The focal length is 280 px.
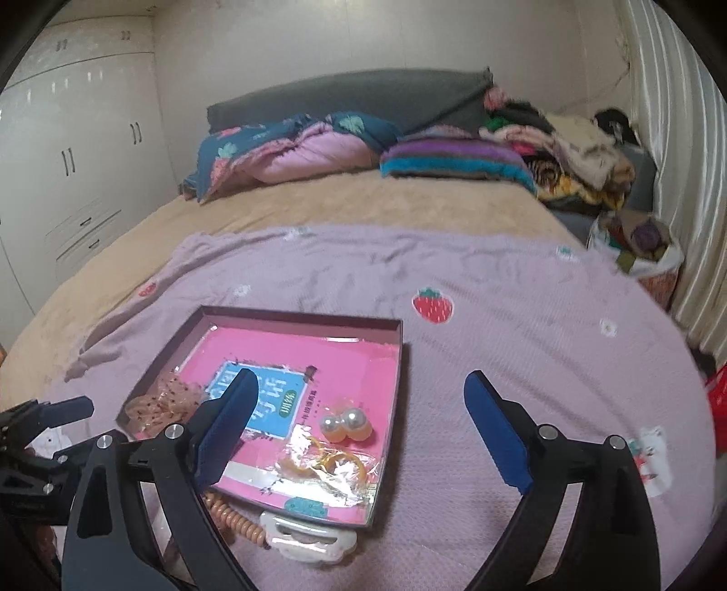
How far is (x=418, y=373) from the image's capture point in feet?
0.95

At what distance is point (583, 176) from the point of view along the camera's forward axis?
39.78 inches

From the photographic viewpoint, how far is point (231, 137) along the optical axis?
42.56 inches

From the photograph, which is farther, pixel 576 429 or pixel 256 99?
pixel 256 99

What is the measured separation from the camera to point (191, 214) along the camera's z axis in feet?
3.39

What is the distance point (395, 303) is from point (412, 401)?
158 millimetres

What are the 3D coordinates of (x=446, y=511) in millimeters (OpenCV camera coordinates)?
(69, 171, 169)

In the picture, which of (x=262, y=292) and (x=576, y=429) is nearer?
(x=576, y=429)

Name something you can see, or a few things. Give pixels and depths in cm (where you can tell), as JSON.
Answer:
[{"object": "pearls", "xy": [346, 423], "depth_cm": 22.3}, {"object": "curtain", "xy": [682, 137]}, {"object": "white clip", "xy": [309, 537], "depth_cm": 14.9}]

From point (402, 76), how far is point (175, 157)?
2.23 meters

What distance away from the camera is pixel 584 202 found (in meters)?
1.07

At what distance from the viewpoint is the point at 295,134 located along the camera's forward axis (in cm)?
110.9

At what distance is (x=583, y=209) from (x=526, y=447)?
5.387 ft

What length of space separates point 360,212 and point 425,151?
477 millimetres

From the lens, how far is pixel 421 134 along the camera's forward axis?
102.9 cm

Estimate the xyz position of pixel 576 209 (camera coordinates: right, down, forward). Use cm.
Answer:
(116.0, -48.4, 111.5)

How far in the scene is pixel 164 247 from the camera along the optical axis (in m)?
0.74

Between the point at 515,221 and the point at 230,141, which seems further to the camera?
the point at 230,141
